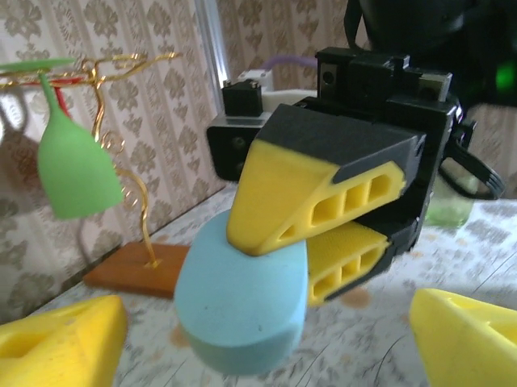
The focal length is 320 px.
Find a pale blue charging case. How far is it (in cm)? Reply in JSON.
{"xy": [241, 302], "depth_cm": 8.7}
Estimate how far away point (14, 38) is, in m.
0.47
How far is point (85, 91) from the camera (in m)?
0.56
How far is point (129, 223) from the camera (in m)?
0.65
